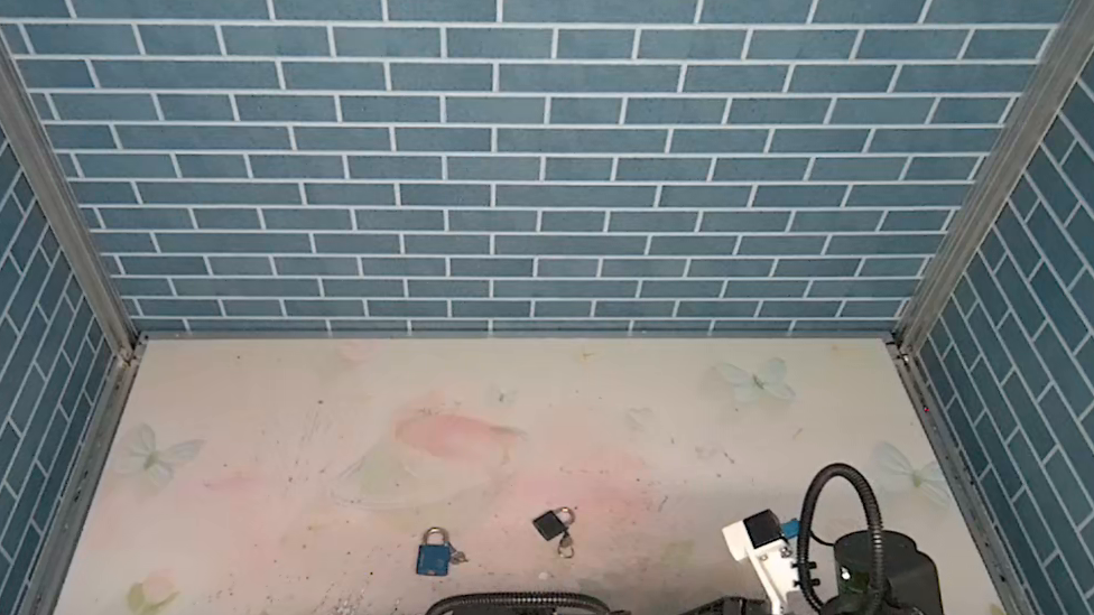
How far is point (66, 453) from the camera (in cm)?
111.4
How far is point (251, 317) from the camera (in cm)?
124.6
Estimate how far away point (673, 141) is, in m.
1.02
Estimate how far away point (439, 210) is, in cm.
110.1
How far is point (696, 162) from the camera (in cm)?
104.3
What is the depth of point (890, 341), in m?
1.27
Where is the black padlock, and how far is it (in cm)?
(550, 524), 101.9 cm
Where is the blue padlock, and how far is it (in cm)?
(433, 556), 98.6 cm
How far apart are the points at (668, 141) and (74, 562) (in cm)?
89.2
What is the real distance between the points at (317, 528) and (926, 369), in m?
0.94
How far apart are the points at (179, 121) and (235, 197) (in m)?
0.12
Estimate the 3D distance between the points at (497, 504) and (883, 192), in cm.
65.3
